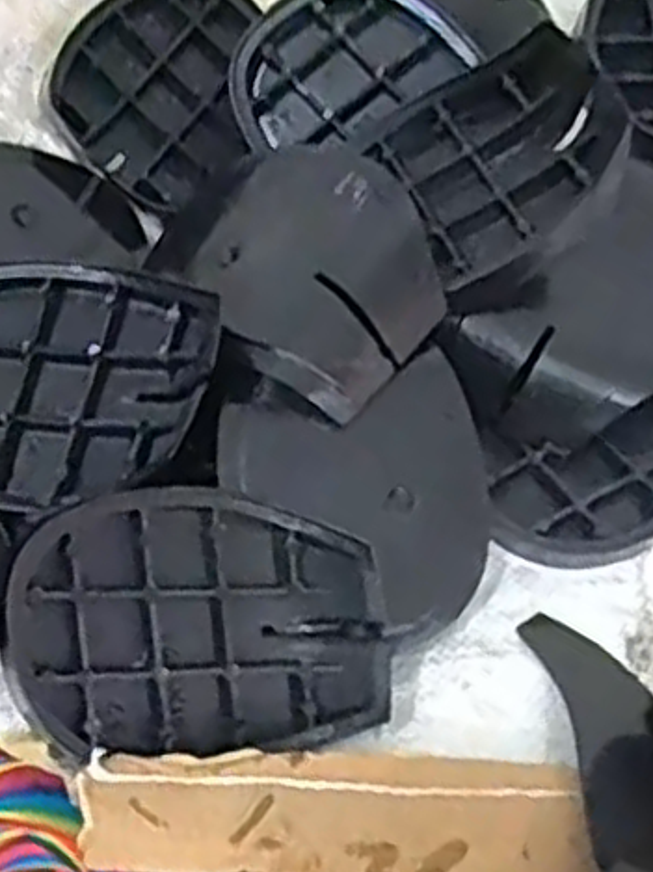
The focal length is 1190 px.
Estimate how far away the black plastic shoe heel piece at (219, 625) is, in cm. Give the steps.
Opposite edges: (0, 642), (391, 642)
Actual size ~ 12.4 cm
Size in the image = 391 - 0 = 391 px
Depth = focal length * actual size / size in the image = 1190 * 12.4 / 391 = 37.7 cm
